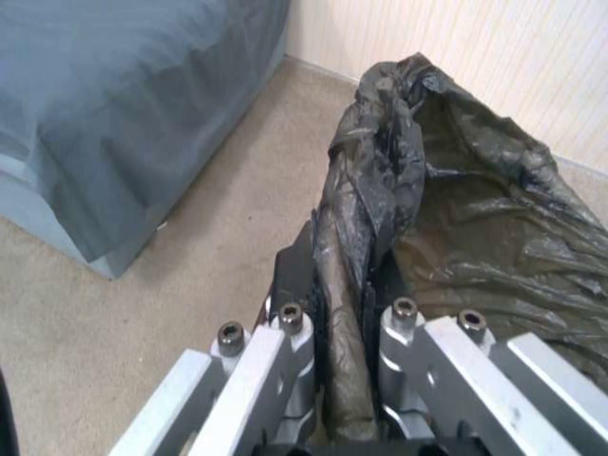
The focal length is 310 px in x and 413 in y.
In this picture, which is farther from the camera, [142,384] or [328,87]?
[328,87]

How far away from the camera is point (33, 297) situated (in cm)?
53.9

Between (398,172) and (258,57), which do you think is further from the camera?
(258,57)

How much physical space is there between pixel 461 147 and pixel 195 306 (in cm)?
49.7

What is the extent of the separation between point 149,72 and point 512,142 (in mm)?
428

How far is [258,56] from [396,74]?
0.616 m

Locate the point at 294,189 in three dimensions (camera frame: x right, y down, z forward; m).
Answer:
(-0.022, -0.079, 0.750)

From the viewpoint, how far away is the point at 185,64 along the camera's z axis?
479 mm

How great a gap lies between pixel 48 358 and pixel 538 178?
2.182 feet

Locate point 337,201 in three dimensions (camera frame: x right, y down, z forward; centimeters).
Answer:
(1.4, -1.0, 13.1)

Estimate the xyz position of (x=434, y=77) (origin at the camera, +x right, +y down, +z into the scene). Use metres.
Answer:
(0.080, -0.072, 0.189)

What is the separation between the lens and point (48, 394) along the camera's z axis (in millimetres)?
473

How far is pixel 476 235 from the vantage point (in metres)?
0.210

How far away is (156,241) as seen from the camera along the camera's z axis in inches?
24.82

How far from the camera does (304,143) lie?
0.843m

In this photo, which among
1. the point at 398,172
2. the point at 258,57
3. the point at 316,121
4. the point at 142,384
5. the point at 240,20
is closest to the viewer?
the point at 398,172

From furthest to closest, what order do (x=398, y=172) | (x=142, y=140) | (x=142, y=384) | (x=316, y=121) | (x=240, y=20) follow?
1. (x=316, y=121)
2. (x=240, y=20)
3. (x=142, y=384)
4. (x=142, y=140)
5. (x=398, y=172)

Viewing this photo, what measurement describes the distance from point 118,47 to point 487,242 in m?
0.454

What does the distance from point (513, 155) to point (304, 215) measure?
0.528m

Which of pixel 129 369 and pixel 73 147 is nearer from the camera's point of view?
pixel 73 147

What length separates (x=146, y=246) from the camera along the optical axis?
2.036 feet

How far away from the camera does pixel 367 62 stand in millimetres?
987

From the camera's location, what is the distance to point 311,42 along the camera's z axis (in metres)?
1.018
